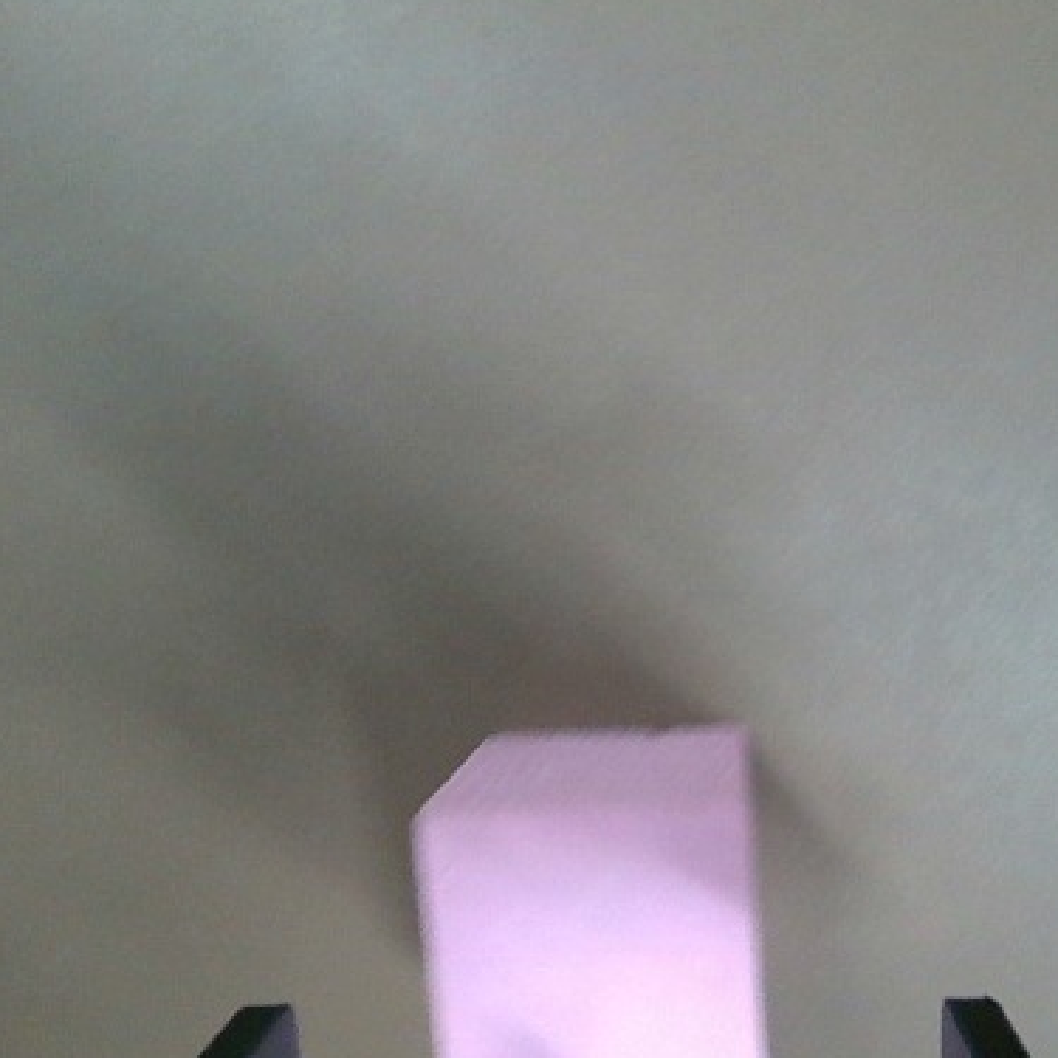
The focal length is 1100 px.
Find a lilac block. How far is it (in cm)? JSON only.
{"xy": [585, 859], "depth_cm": 19.8}
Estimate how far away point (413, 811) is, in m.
0.254
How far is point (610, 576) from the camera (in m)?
0.247
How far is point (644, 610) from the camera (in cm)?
24.7
